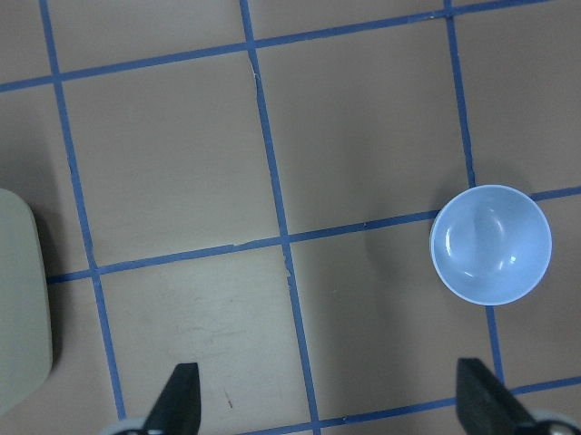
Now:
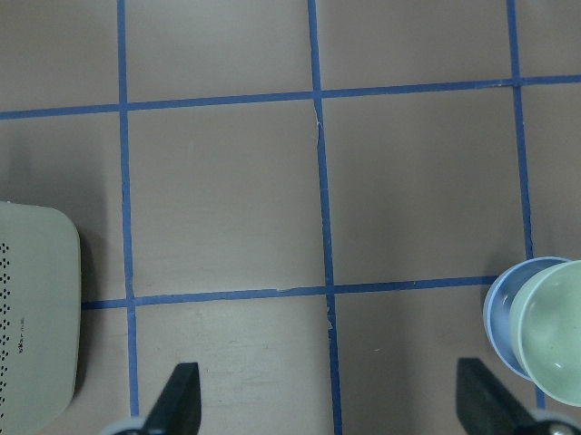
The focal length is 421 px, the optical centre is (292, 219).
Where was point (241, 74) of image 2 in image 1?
[171, 32]
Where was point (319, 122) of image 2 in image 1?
[255, 74]
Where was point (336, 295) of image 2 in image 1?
[291, 244]
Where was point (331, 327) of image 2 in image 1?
[290, 275]
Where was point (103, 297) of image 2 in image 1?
[67, 270]
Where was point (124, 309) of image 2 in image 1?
[89, 279]
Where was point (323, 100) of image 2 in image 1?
[257, 50]
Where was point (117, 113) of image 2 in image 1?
[51, 85]
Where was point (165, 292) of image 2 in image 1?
[126, 259]
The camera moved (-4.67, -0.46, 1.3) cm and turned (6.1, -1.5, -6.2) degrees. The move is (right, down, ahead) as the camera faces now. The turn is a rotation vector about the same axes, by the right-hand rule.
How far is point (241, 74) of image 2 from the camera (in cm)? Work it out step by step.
In image 1: (171, 32)
Lens distortion: small
Without the rotation = (171, 32) rotated by (-6.1, 1.5, 6.2) degrees = (205, 74)
Parallax in x = 205 - 241 = -36 px
Pixels from centre = 205 - 292 = -87 px
Depth = (focal length × move right - pixels from centre × move ahead) / parallax = (421 × (-4.67) - (-87) × 1.3) / (-36) = (-1966.07 - (-113.1)) / (-36) = -1852.97 / (-36) = 51.5 cm
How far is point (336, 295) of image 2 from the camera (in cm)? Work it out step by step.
In image 1: (291, 244)
Lens distortion: small
Without the rotation = (291, 244) rotated by (-6.1, 1.5, 6.2) degrees = (297, 290)
Parallax in x = 297 - 336 = -39 px
Pixels from centre = 297 - 292 = 5 px
Depth = (focal length × move right - pixels from centre × move ahead) / parallax = (421 × (-4.67) - 5 × 1.3) / (-39) = (-1966.07 - 6.5) / (-39) = -1972.57 / (-39) = 50.6 cm
